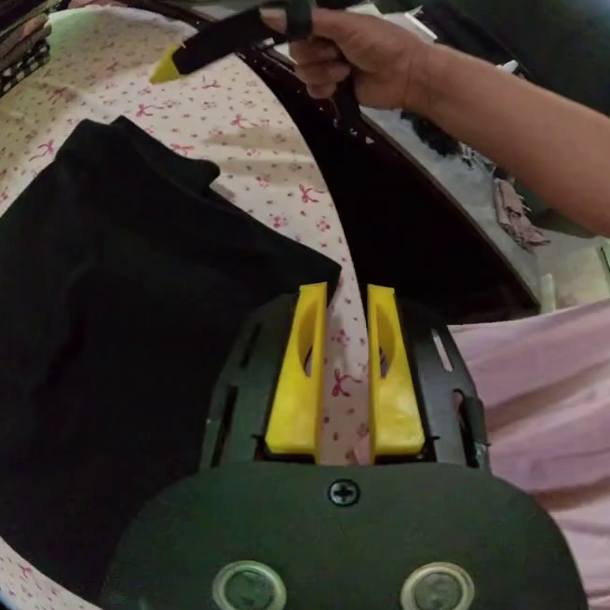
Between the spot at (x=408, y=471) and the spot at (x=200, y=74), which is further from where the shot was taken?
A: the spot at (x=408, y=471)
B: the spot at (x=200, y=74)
B

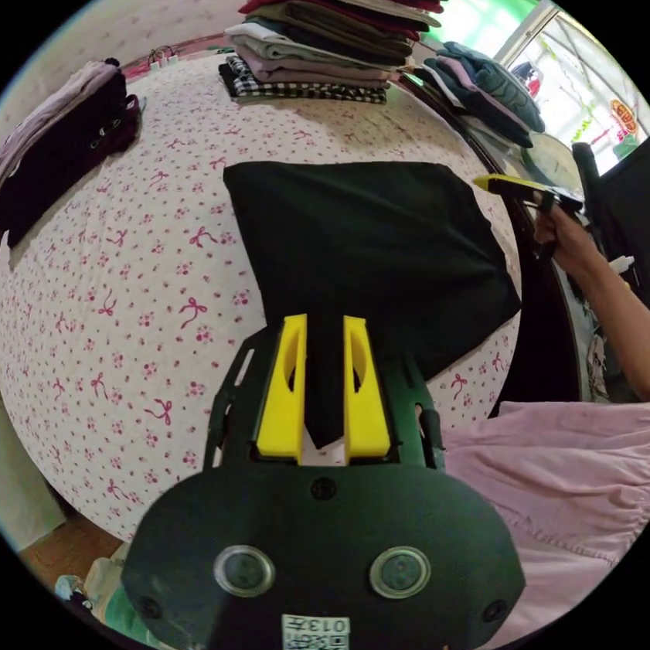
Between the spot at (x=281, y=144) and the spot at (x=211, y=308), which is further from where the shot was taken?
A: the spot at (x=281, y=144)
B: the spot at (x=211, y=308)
A

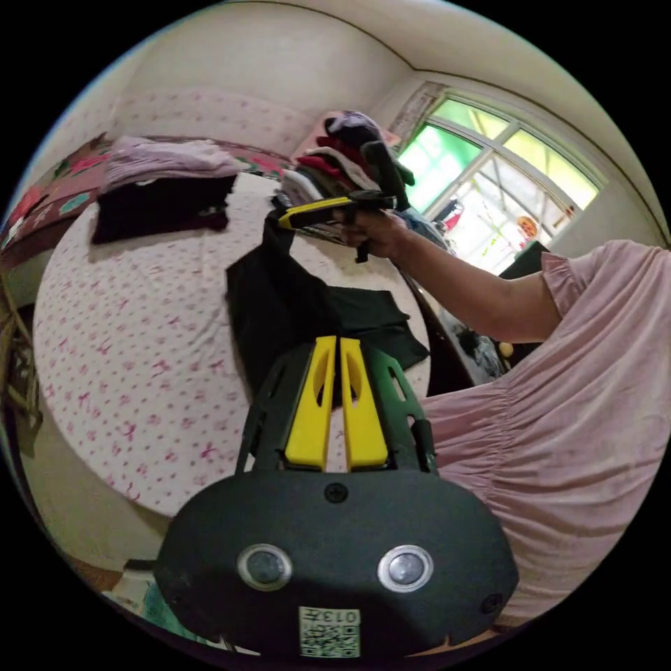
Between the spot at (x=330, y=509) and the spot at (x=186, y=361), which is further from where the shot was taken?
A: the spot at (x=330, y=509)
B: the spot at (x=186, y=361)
B

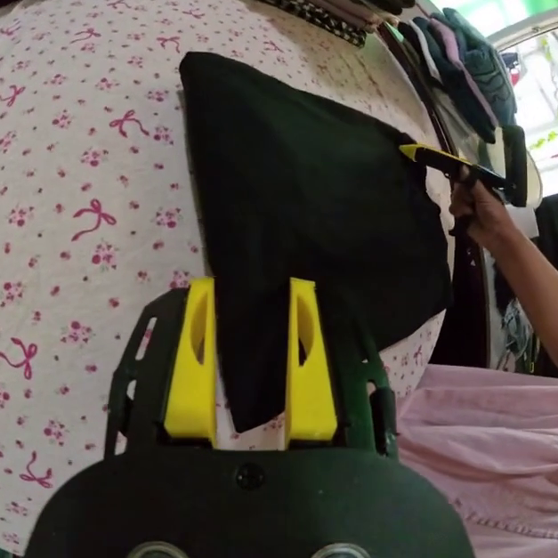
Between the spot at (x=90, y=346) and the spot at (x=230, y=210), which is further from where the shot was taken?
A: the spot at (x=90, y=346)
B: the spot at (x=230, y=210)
B

